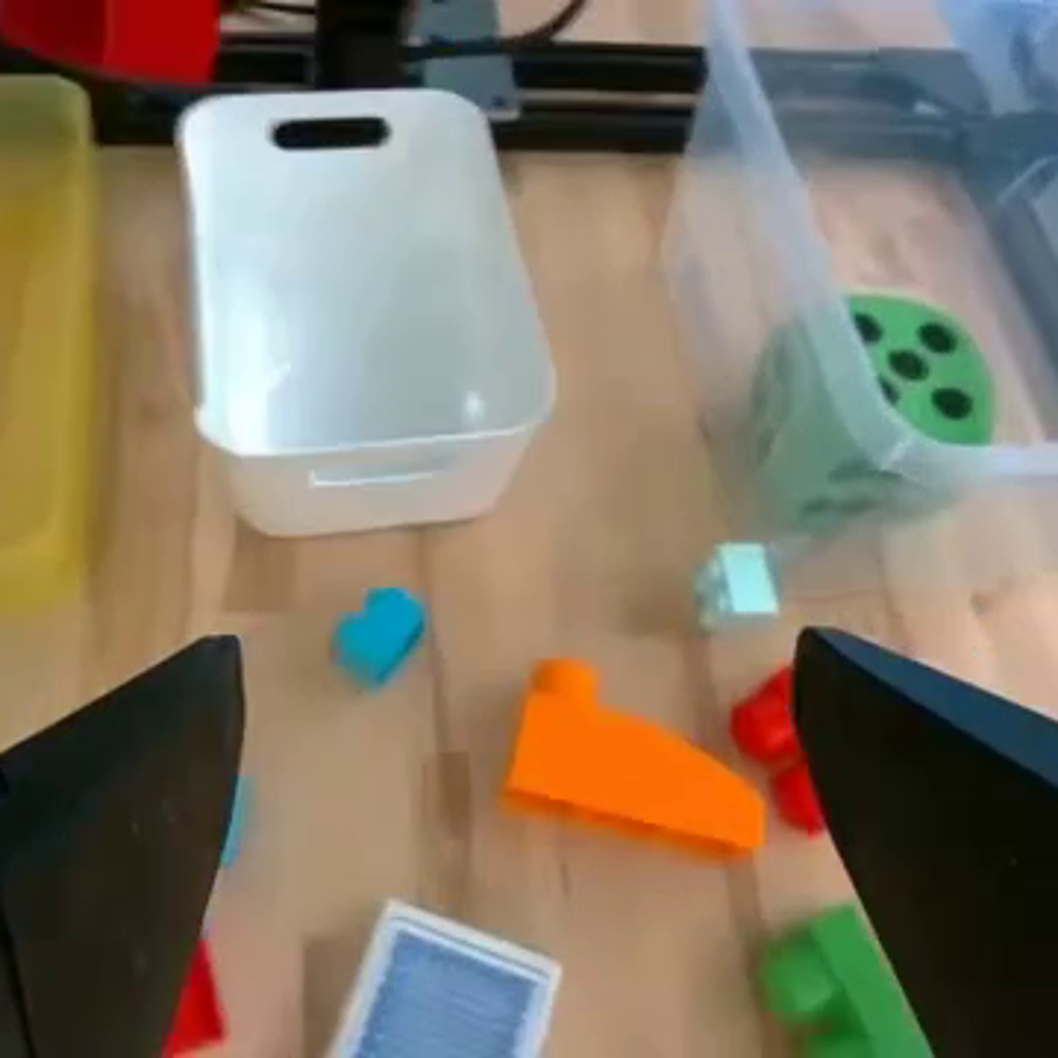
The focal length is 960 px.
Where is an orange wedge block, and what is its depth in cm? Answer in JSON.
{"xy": [609, 774], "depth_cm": 35.4}
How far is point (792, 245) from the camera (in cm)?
33.9
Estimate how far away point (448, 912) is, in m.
0.35
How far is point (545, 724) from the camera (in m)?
0.36
